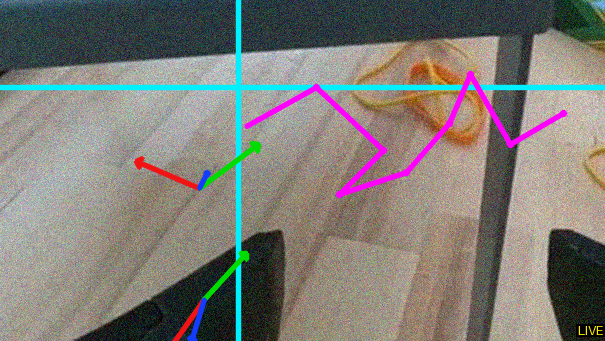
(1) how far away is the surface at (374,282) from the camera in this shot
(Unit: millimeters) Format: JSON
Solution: {"value_mm": 230}
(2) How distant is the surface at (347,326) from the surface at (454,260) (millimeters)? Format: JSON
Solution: {"value_mm": 54}
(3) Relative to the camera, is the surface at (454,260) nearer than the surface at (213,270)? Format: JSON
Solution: {"value": false}
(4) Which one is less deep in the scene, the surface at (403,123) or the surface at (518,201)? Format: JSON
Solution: {"value": "surface at (518,201)"}
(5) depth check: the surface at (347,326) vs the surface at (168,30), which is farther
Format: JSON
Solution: {"value": "surface at (347,326)"}
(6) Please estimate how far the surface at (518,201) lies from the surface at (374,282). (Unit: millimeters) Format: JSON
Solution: {"value_mm": 80}
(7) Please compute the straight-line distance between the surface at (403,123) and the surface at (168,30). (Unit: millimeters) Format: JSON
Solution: {"value_mm": 230}
